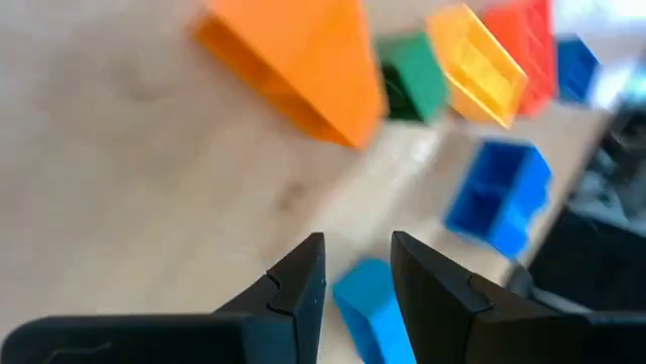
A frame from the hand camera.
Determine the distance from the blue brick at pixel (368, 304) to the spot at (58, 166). ~124 millimetres.
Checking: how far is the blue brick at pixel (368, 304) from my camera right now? ~145 millimetres.
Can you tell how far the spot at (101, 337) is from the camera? ~35 millimetres.
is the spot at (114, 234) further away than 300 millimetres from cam No.
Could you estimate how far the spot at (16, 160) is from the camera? ~86 millimetres.
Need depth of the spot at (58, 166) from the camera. ~92 millimetres.
